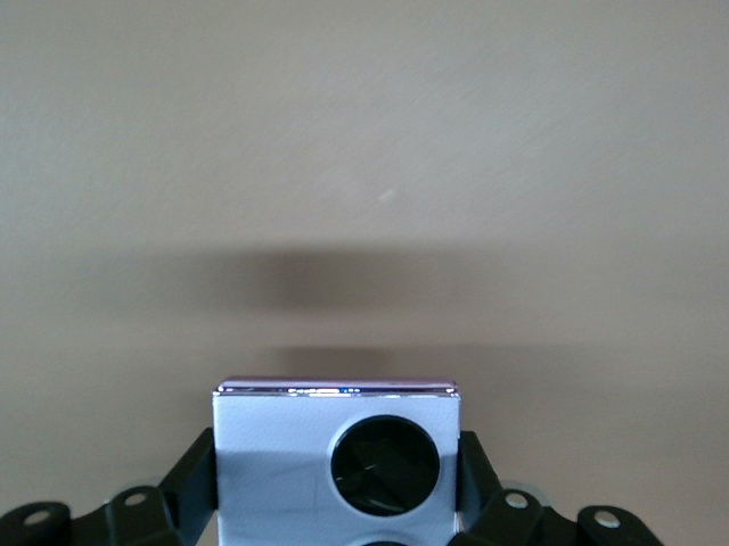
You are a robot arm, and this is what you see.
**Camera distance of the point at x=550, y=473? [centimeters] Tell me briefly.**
Roughly 21.4 centimetres.

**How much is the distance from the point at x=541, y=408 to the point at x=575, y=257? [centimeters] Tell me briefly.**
About 7.3 centimetres.

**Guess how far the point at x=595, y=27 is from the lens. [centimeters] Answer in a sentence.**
It's roughly 18.3 centimetres from the lens.

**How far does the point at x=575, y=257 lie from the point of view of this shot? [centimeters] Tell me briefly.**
Roughly 19.9 centimetres.

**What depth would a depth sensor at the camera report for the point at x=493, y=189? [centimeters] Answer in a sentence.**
The depth is 19.4 centimetres.

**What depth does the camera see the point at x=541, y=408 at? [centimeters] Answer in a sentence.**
It's 21.0 centimetres away.

